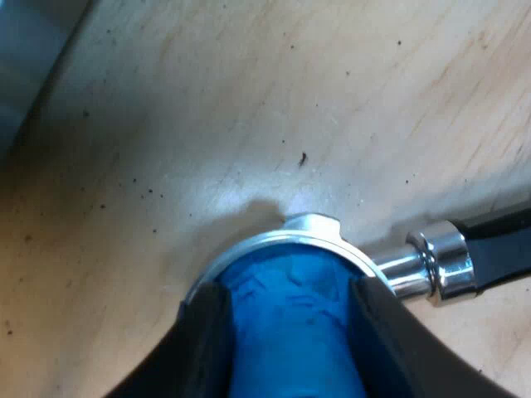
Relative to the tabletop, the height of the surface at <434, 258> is 24 millimetres.
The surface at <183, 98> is 0 millimetres above the tabletop.
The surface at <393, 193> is 0 millimetres above the tabletop.
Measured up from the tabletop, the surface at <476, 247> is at 26 millimetres.
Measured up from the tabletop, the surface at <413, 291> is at 21 millimetres.
